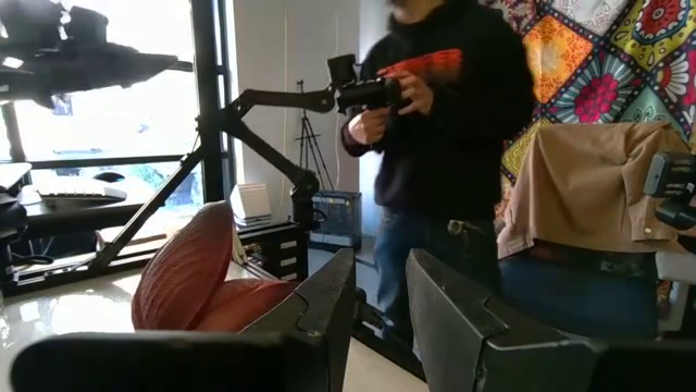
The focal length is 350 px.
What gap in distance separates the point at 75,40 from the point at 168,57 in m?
0.119

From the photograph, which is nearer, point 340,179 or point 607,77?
point 607,77

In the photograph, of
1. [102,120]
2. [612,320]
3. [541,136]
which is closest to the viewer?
[612,320]

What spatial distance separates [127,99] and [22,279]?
9.122 feet

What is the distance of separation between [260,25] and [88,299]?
10.178 ft

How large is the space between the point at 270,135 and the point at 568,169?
2648 millimetres

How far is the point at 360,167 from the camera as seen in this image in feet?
12.418

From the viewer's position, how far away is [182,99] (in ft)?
10.255

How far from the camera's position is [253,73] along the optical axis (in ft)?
10.352

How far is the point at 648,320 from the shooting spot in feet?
3.505

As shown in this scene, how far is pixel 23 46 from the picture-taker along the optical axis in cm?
47.9

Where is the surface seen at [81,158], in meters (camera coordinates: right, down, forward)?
(-2.136, -0.325, 2.751)

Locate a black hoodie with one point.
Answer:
(446, 119)

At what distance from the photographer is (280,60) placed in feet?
10.632

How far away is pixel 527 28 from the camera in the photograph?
1.947 meters

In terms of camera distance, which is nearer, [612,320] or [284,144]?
[612,320]

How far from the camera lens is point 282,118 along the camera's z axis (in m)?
3.365

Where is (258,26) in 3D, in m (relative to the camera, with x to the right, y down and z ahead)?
(-0.826, -1.528, 3.100)
